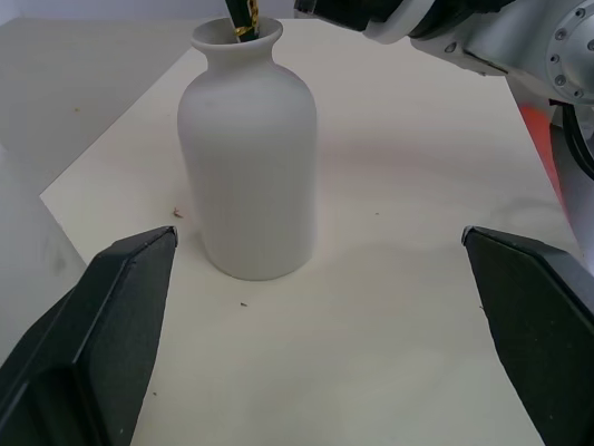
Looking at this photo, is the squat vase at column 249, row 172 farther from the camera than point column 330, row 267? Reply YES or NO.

NO.

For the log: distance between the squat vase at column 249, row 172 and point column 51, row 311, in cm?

16.1 cm.

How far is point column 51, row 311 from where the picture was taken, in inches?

2.6 in.

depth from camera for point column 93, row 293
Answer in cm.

6.8 cm.

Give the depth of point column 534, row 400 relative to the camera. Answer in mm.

79 mm.

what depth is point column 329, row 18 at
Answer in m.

0.215 m.

